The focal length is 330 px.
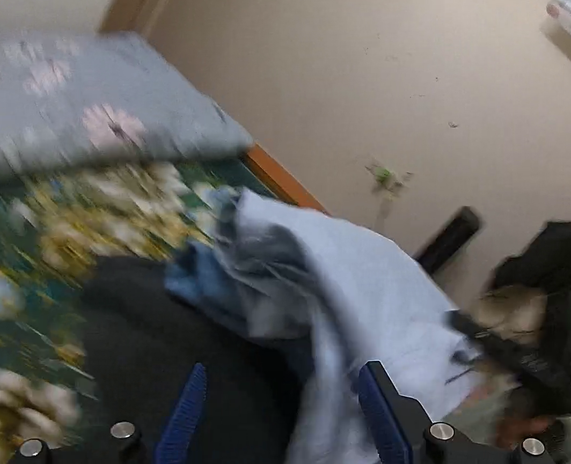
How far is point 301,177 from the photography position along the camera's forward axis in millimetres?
1922

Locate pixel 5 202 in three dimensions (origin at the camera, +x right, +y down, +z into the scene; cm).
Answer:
(-44.9, -6.8, 38.7)

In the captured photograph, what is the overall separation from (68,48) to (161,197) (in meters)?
0.728

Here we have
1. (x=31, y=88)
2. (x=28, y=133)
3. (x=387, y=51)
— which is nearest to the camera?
(x=28, y=133)

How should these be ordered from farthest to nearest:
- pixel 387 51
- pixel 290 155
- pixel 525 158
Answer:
1. pixel 290 155
2. pixel 387 51
3. pixel 525 158

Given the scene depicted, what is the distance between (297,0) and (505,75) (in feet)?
4.133

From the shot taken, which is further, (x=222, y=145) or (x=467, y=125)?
(x=467, y=125)

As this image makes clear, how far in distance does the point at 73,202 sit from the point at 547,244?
1.666m

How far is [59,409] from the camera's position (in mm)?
255

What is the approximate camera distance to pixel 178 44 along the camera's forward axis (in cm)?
213.3

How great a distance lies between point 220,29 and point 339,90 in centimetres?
100.7

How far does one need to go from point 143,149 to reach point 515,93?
5.453 ft

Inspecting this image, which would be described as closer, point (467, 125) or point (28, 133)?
point (28, 133)

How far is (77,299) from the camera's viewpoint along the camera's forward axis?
36.6cm

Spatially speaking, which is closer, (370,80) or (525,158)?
(525,158)

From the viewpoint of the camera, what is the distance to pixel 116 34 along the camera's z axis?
1.109 m

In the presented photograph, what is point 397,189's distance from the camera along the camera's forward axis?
5.456 feet

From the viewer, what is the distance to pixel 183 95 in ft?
2.762

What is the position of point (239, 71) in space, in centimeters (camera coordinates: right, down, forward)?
(-28.9, -106.6, 196.3)

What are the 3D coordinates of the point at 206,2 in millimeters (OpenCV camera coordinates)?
(-551, -1727, 1950)

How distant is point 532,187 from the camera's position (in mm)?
1311

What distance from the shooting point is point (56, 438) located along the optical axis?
22.9 cm

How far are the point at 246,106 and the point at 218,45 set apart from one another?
0.539 metres
